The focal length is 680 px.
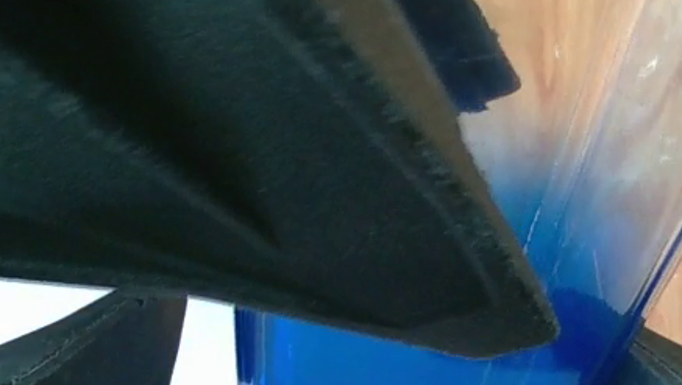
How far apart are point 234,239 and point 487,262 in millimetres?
27

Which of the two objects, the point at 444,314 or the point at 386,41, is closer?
the point at 386,41

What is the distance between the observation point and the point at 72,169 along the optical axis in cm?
6.4

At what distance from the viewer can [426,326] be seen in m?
0.081

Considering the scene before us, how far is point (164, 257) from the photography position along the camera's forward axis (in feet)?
0.247

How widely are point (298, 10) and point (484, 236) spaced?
0.034 metres

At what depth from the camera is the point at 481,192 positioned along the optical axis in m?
0.068

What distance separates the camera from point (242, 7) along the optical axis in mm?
51

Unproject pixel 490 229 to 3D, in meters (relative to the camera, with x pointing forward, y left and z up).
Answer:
(0.068, -0.015, -0.004)

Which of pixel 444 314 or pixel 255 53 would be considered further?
pixel 444 314

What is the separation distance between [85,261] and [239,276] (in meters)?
0.017

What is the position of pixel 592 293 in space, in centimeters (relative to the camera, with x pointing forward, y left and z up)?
(9.3, -3.5, -1.4)

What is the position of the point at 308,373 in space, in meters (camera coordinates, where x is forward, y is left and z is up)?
(0.101, 0.005, -0.027)

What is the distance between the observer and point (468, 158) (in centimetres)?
6.7

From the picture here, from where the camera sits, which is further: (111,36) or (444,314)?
(444,314)

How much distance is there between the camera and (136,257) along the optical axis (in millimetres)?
75

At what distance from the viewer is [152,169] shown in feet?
0.208

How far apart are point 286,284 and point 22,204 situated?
0.029 metres

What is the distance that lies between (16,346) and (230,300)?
1.67 inches

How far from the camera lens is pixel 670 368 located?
9.2 centimetres
